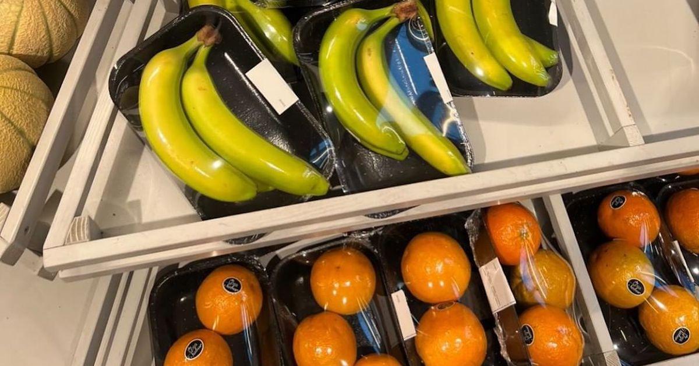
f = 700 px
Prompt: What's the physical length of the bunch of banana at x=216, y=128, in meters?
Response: It measures roughly 0.188 meters.

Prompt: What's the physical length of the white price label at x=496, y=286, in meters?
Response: It measures roughly 0.051 meters.

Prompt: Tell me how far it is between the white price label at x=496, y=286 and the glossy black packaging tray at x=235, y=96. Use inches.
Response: Somewhere around 13.2 inches.

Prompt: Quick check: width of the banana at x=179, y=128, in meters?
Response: About 0.038 meters across.

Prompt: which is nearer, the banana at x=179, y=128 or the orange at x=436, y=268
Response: Pretty sure it's the banana.

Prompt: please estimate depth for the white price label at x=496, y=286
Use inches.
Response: I'd say 28.9 inches.

